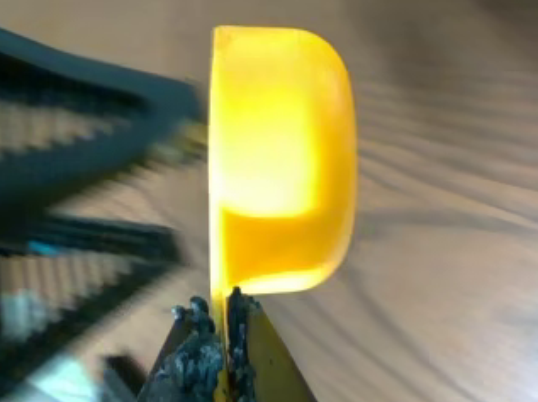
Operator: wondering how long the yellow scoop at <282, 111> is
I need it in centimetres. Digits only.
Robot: 5.2
